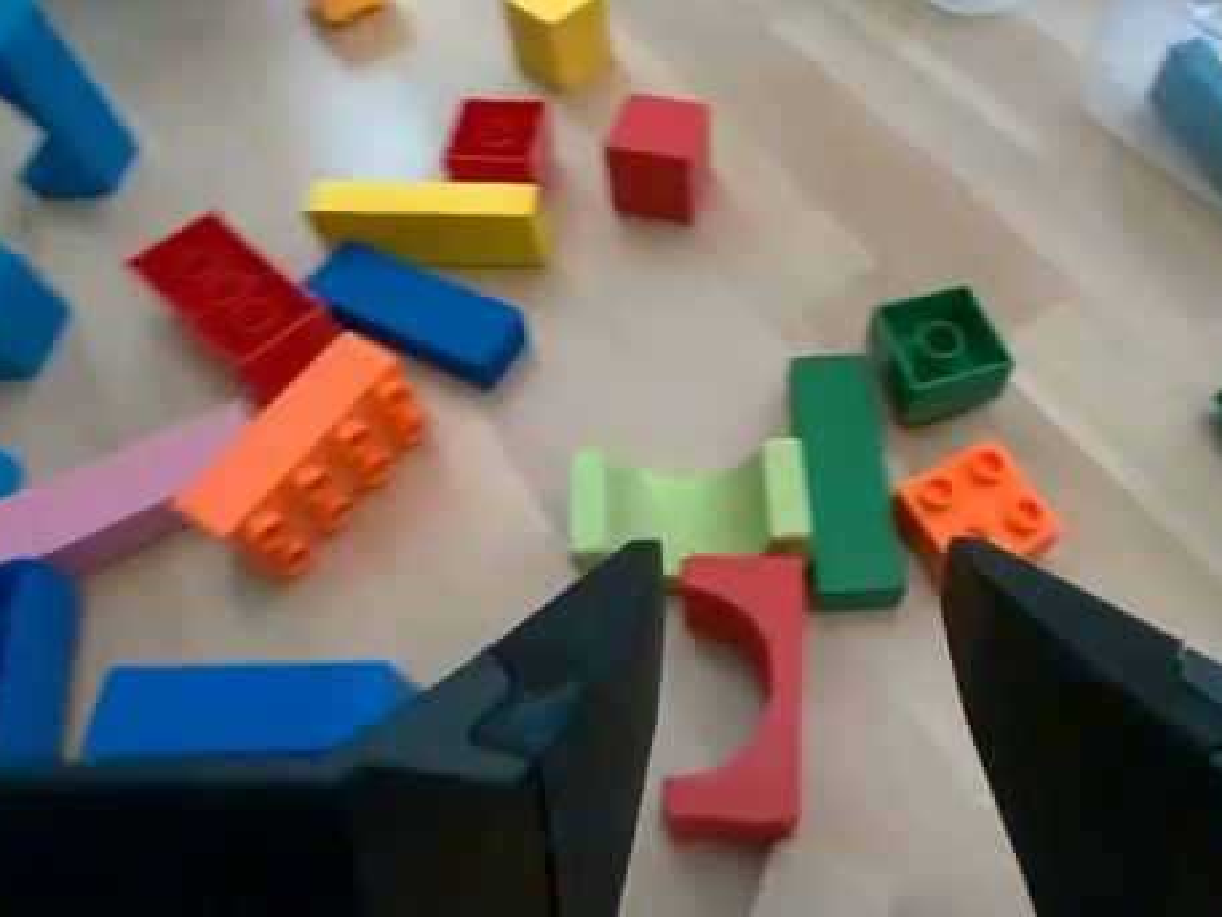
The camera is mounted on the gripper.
How wide is the red block at column 659, row 137, so I know how far to open the claw? (Unit: m) -> 0.033 m
Would a ruler show the orange block at column 271, row 498 as wider than 0.056 m? Write 1 for yes and 0 for no. -> 0
Give me the depth of the yellow block at column 445, row 223. (Unit: m) -> 0.284 m
How far is the yellow block at column 445, row 223 located from the orange block at column 271, row 498? (Unit: m) -> 0.109 m
Distance of the orange block at column 271, row 498 from the lens? (Unit: m) -> 0.221 m
